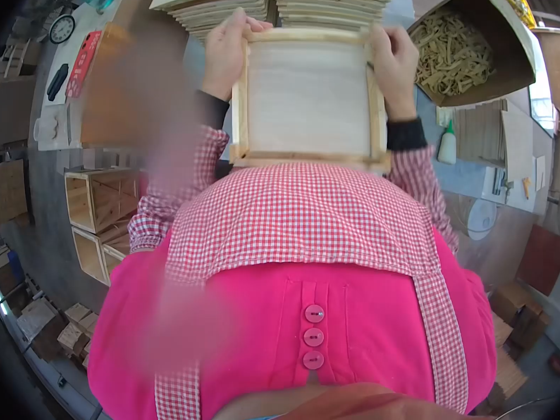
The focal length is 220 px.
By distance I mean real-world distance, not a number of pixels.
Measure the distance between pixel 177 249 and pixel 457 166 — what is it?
848 millimetres

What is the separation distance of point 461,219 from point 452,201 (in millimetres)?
143

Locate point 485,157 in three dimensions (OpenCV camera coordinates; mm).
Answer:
(593, -145, 402)

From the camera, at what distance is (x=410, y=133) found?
0.781 feet

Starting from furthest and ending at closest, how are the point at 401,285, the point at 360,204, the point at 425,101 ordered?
1. the point at 425,101
2. the point at 360,204
3. the point at 401,285

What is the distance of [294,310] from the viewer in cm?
13.2

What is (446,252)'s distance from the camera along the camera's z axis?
15.6cm

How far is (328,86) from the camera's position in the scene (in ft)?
0.830

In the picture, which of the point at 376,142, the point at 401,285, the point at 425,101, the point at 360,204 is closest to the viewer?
the point at 401,285

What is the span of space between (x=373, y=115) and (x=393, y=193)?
0.412 ft

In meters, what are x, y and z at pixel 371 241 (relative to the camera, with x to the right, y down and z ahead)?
(0.070, 0.025, 0.155)

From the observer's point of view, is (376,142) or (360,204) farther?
(376,142)

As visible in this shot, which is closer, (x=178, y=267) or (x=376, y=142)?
(x=178, y=267)

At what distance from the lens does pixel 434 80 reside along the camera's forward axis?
1.508 feet

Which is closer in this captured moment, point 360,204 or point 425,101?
point 360,204

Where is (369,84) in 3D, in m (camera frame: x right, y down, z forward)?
(0.120, -0.169, 0.241)

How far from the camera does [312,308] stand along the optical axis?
0.132m

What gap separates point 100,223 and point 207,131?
2.705 ft

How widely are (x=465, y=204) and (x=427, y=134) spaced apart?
0.798 metres

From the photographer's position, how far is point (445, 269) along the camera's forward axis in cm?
14.3

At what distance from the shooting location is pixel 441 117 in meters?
0.526

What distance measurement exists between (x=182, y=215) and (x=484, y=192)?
100.6 centimetres

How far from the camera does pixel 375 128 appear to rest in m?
0.252
